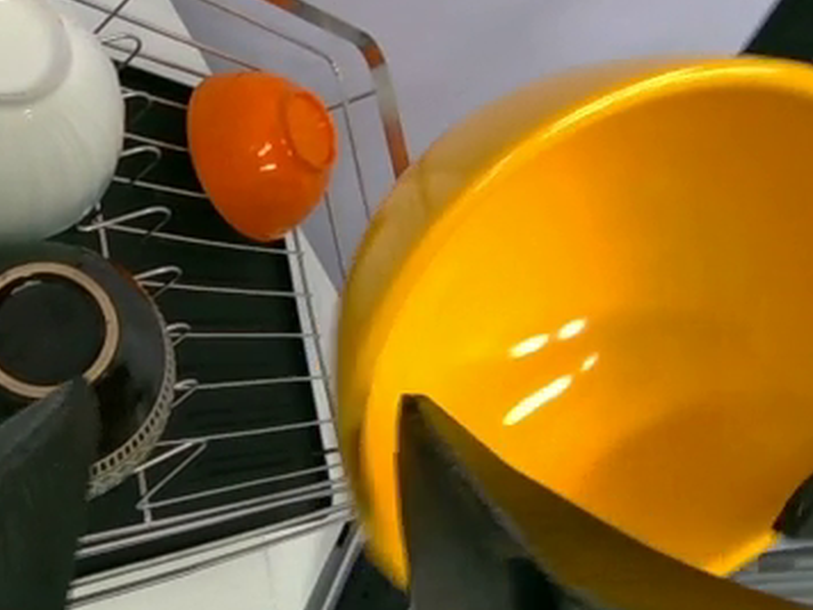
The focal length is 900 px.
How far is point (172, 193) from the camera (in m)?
0.550
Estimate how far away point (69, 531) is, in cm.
13.4
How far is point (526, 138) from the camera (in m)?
0.136
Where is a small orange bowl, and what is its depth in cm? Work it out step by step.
Location: (263, 154)
Endpoints: (198, 86), (316, 204)
Size in pixels = sqrt((316 - 198)^2 + (204 - 86)^2) = 167 px
Actual size ≈ 10.6 cm
Distance = focal length * actual size / size in pixels = 900 * 10.6 / 167 = 57.1 cm
